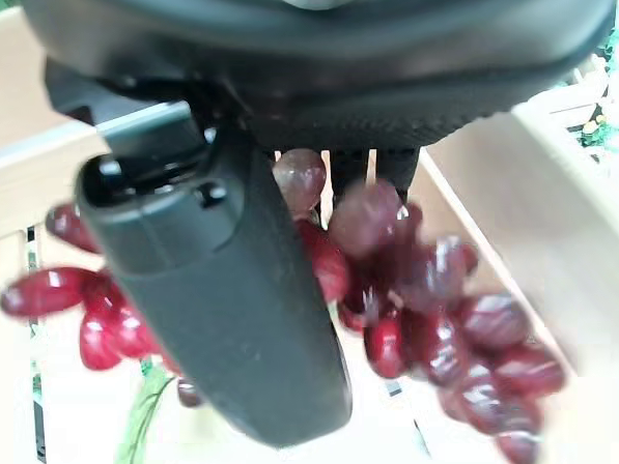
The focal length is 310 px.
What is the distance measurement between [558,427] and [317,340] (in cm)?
16.4

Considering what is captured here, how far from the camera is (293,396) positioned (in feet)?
0.255

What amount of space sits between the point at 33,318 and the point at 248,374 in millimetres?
84

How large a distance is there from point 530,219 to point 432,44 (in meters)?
0.143

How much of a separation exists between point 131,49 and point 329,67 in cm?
2.9

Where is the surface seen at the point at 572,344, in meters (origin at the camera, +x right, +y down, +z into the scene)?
(0.128, 0.055, 0.150)

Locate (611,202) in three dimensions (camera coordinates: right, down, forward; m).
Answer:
(0.114, -0.011, 0.117)

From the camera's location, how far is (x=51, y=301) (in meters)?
0.103

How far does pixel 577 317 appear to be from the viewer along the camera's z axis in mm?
144

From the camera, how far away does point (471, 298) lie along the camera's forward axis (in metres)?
0.103

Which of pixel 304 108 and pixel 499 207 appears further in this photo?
pixel 499 207

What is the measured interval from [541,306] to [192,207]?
185 mm

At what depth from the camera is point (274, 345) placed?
66mm

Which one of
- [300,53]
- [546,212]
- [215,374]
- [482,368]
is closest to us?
[300,53]

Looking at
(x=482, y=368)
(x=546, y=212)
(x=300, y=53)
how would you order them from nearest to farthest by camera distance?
1. (x=300, y=53)
2. (x=482, y=368)
3. (x=546, y=212)

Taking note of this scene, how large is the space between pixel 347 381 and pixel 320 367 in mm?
21

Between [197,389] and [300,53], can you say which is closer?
[300,53]

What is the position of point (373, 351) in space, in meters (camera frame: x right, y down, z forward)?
(0.023, 0.043, 0.111)

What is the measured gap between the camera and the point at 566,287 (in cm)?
14.5

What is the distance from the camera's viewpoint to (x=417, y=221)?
0.113m

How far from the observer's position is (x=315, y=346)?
75mm

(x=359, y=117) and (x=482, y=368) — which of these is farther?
(x=482, y=368)

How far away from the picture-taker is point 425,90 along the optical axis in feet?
0.180
